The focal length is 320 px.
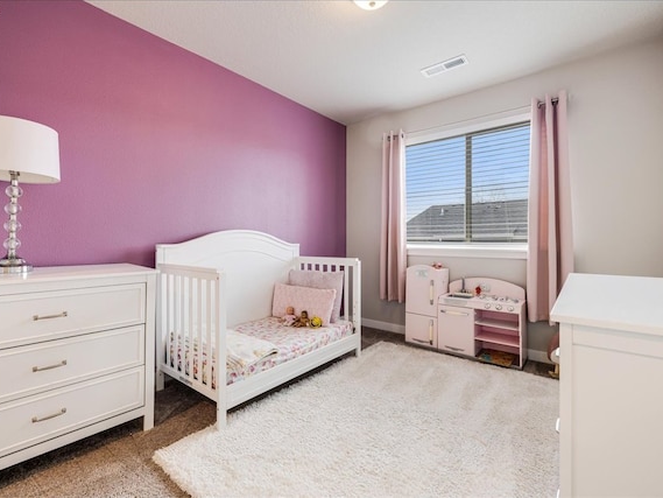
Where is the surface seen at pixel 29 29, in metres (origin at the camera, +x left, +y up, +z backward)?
(1.64, 1.19, -1.67)

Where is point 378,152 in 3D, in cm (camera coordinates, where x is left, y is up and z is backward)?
(-53, 112, -373)

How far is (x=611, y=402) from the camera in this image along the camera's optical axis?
0.70 meters

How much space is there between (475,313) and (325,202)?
1963 millimetres

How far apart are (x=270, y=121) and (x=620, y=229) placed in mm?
2989

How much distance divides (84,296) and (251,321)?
140 centimetres

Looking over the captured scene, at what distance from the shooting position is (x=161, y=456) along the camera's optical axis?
1432 mm

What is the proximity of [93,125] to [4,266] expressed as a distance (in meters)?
0.97

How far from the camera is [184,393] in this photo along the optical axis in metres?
2.09

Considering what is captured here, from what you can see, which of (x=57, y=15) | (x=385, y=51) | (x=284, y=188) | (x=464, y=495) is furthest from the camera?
(x=284, y=188)

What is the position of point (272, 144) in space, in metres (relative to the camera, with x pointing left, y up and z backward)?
(0.58, 1.02, -3.08)

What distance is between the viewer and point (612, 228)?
98.7 inches

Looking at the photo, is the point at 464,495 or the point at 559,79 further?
the point at 559,79

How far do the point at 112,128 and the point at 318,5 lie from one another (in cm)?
149

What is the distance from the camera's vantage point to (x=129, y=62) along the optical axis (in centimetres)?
206

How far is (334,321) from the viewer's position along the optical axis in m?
2.69

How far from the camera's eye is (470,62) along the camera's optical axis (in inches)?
102

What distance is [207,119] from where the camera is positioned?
2.52 m

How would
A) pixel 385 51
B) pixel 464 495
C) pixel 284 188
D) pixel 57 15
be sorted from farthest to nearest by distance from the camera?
pixel 284 188 > pixel 385 51 > pixel 57 15 > pixel 464 495

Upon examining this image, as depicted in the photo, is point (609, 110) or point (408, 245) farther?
point (408, 245)

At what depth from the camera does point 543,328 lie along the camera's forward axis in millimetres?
2799

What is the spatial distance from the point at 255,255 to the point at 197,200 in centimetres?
67

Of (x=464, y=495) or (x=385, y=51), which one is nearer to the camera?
(x=464, y=495)
